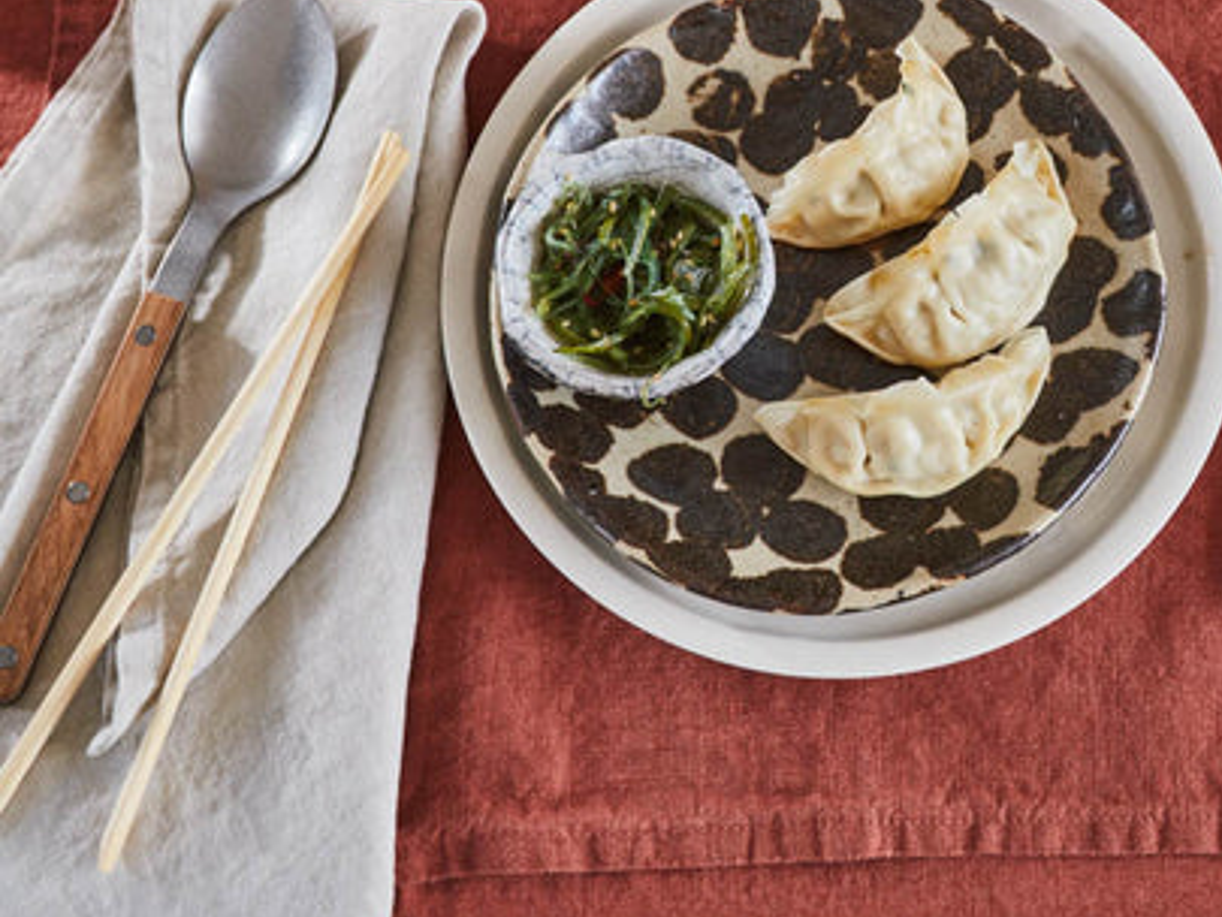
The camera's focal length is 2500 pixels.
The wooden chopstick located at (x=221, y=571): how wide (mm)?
5 mm

